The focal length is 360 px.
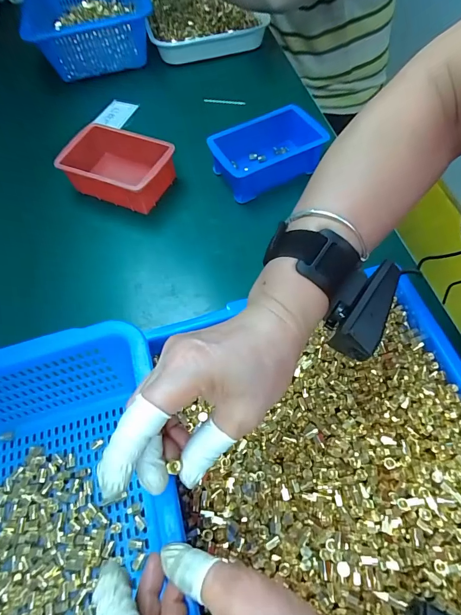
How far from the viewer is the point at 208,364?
0.188 m

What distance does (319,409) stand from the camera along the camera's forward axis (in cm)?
32.2

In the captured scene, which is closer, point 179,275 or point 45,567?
point 45,567

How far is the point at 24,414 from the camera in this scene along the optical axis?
0.356m

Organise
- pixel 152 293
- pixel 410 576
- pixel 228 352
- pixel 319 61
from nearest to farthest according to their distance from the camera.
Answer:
pixel 228 352
pixel 410 576
pixel 152 293
pixel 319 61

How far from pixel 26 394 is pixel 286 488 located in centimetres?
25.2

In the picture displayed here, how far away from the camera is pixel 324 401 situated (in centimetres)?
32.5

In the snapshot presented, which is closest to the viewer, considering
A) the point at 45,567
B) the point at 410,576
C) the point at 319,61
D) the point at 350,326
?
the point at 350,326

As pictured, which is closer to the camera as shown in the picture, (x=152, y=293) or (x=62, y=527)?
(x=62, y=527)

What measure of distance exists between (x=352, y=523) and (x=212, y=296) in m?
0.268

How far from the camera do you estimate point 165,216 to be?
0.502m

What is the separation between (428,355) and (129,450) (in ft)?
0.954

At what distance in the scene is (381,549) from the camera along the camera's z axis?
0.874 feet

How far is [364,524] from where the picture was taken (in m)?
0.273

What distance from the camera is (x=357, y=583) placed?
25.7 cm

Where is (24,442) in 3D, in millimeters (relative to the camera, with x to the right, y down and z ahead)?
(-207, 136, 358)

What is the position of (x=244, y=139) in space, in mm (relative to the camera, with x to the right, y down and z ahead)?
(20, -245, 518)

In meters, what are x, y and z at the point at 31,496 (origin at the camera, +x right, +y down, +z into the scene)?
(-0.182, 0.173, 0.326)

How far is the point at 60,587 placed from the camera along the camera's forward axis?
291 millimetres

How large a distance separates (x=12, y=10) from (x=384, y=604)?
1.338 metres

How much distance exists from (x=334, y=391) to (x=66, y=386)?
25.7cm

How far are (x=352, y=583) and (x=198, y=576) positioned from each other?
14.5 cm

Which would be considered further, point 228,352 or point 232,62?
point 232,62
